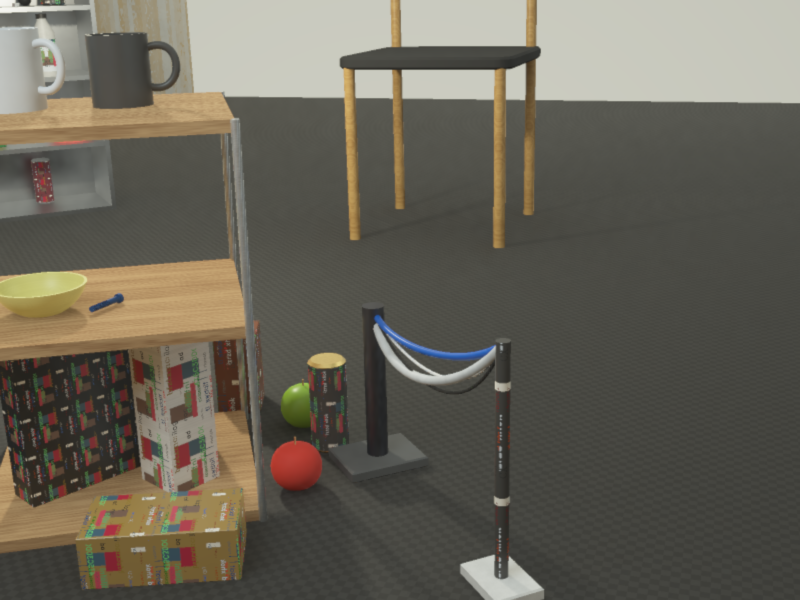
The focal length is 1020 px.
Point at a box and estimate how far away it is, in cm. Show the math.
Pixel: (175, 415)
Edge pixels: (136, 422), (213, 414)
Apparent size = sqrt((213 - 136)^2 + (422 - 414)^2) = 77 px
Real size ≈ 10.0 cm
Distance = focal length * real size / apparent size = 1020 * 10.0 / 77 = 132.5 cm
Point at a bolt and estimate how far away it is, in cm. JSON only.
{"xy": [108, 302], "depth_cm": 126.1}
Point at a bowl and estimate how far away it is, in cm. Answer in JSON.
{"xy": [41, 288], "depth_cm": 129.3}
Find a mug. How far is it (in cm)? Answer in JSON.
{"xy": [125, 69], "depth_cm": 122.4}
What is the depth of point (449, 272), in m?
2.31
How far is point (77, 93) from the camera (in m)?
3.15
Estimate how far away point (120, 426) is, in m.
1.34
